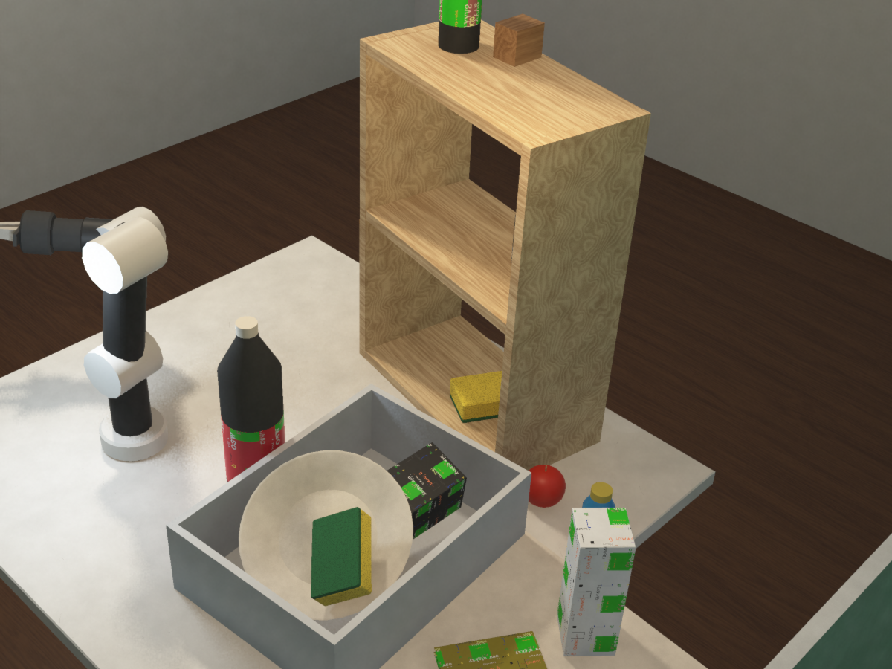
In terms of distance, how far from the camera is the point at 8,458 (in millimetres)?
1825

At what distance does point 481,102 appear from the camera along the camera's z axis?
62.40 inches

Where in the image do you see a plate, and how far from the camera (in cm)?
(310, 499), 161.1 cm

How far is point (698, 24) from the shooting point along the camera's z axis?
12.819 feet

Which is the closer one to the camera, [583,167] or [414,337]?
[583,167]

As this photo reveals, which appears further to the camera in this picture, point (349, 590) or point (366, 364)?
point (366, 364)

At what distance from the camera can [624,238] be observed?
1683mm

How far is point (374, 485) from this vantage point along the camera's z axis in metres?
1.60

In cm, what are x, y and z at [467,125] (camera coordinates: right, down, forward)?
(3.5, -33.6, 193.2)

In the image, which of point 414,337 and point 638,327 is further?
point 638,327

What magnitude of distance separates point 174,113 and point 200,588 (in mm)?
2851

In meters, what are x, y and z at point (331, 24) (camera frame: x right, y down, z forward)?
(-0.429, -1.166, 4.498)

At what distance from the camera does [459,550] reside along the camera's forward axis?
1583mm

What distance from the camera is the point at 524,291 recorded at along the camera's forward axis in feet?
5.29

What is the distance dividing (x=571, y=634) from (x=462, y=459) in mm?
318

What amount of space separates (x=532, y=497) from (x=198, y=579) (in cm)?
49.7

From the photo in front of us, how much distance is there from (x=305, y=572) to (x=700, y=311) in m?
2.17

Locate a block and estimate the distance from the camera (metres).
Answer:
(518, 39), 1.665 metres

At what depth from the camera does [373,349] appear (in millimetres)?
2060
